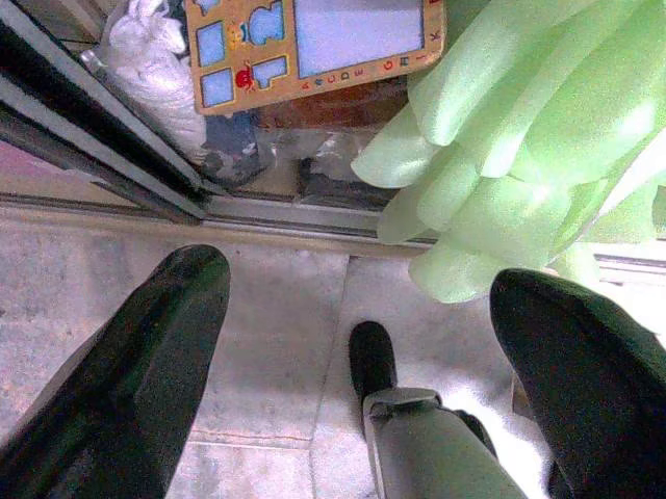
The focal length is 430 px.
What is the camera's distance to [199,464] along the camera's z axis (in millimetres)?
658

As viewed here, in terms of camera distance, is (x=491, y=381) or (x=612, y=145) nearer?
(x=612, y=145)

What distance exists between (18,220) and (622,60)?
0.741 m

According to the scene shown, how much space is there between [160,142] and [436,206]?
25.1 cm

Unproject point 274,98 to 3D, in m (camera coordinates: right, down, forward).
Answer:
(-0.046, -0.110, 0.309)

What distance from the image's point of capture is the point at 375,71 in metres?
0.262

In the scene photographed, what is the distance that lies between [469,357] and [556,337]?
62.0 cm

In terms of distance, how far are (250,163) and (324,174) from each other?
0.091 meters

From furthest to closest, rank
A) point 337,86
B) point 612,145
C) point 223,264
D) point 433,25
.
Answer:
point 337,86 > point 433,25 > point 612,145 > point 223,264

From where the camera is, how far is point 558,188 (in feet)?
0.781

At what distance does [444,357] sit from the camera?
655mm

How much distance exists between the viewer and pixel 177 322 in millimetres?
70

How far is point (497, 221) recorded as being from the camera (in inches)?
10.83

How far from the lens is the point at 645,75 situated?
160 mm

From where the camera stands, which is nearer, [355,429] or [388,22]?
[388,22]

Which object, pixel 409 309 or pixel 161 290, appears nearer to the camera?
pixel 161 290

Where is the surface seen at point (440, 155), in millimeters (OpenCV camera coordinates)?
(71, -64, 292)

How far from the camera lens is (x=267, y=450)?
654 millimetres

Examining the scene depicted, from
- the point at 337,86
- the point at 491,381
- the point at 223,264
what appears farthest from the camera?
the point at 491,381

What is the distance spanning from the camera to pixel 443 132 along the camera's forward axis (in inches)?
9.48

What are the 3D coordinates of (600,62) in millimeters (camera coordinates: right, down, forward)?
(110, -78, 176)

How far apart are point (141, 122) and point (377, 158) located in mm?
196

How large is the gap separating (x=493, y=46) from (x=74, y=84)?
9.87 inches
